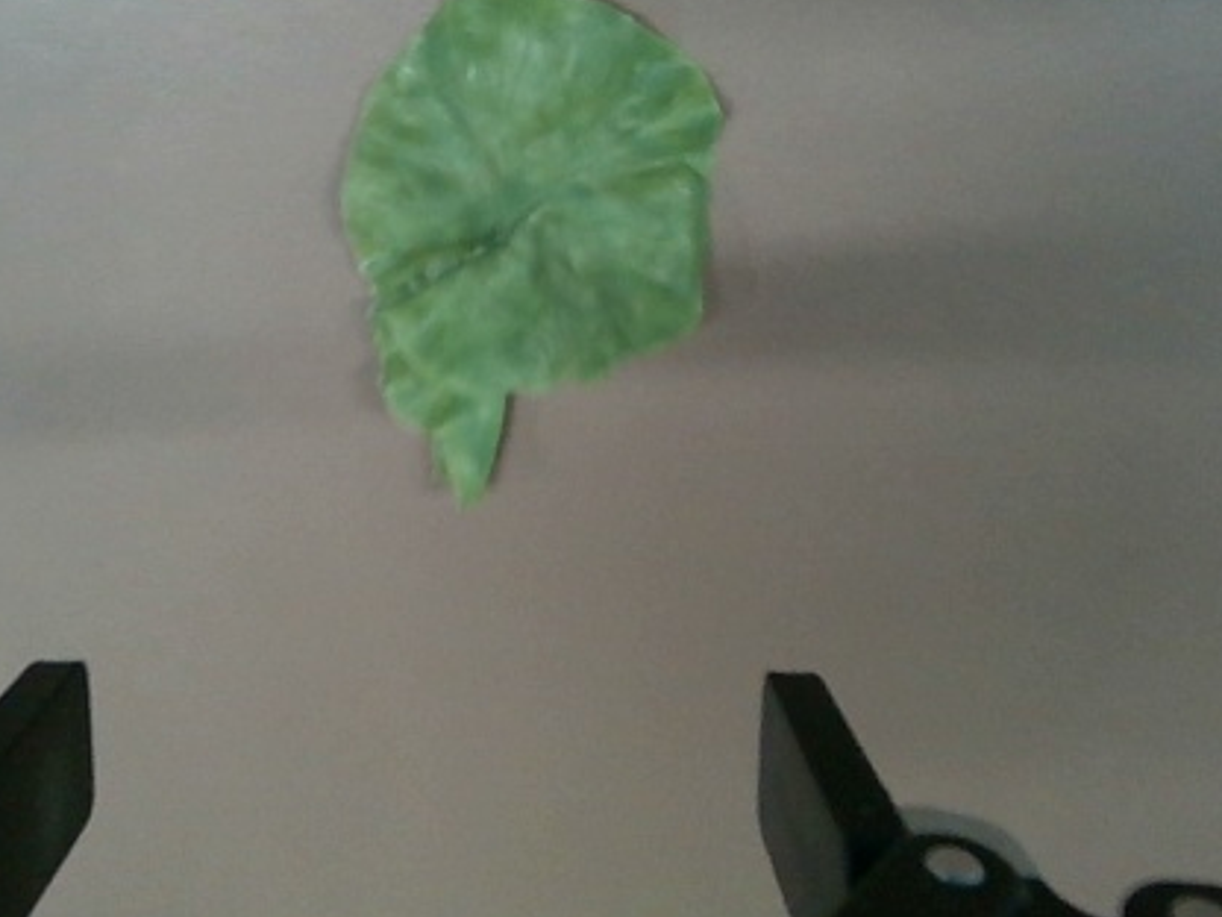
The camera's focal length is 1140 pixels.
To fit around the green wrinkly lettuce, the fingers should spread 11.5 cm.
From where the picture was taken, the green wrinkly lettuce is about 31.6 cm away.
